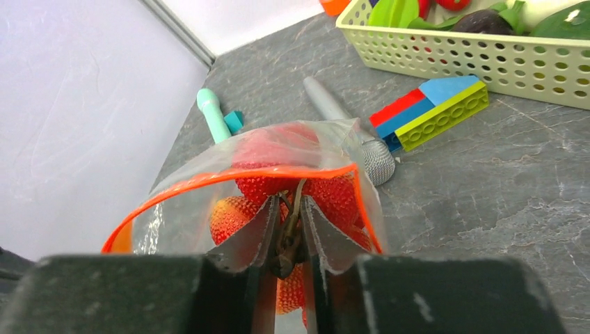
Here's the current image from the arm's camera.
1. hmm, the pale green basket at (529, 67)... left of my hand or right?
right
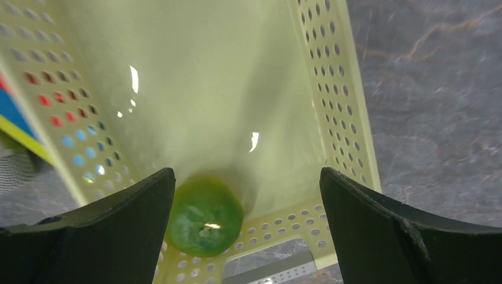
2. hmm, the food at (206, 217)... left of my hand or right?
left
